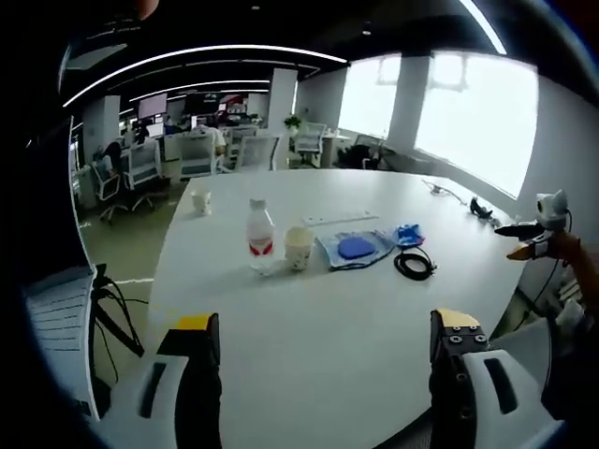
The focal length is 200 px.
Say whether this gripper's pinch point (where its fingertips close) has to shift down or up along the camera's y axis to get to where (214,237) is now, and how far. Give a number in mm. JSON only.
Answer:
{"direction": "up", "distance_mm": 32}

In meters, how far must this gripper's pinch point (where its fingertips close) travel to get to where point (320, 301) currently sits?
0.27

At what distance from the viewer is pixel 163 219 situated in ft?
6.22

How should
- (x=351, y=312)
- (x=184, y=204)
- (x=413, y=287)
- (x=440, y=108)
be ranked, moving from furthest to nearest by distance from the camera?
(x=440, y=108) > (x=184, y=204) > (x=413, y=287) > (x=351, y=312)

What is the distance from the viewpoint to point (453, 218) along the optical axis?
848 millimetres

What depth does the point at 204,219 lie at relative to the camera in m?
0.58

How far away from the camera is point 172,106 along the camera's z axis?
13.259 feet

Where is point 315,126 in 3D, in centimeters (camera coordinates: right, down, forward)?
(-5.4, -178.2, 307.2)

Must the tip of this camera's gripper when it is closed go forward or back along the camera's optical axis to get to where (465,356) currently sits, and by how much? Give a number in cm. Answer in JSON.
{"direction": "back", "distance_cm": 7.1}

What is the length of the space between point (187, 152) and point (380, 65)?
3.69 m

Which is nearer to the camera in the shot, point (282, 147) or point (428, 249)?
point (428, 249)

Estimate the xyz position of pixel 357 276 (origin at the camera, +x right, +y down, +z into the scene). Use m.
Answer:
(0.089, 0.108, 0.452)

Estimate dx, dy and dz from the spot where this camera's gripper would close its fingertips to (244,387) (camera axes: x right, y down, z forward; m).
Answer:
(-0.108, 0.184, 0.086)

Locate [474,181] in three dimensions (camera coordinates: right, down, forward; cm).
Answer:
(188.1, -59.1, 180.9)

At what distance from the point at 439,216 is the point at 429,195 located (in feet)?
0.98

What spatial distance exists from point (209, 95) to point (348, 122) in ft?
9.60

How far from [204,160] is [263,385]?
2.28m

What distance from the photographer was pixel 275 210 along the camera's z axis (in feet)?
2.22

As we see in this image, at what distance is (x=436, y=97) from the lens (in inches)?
78.02

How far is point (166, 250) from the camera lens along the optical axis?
42.4 centimetres

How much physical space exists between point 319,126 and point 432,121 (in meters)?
1.88

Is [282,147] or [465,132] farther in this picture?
[282,147]

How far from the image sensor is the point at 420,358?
0.896ft

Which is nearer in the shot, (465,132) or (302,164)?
(465,132)

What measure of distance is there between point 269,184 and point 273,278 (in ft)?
1.88

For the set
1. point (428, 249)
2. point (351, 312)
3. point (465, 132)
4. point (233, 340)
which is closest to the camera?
point (233, 340)

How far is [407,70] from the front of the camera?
7.324 feet
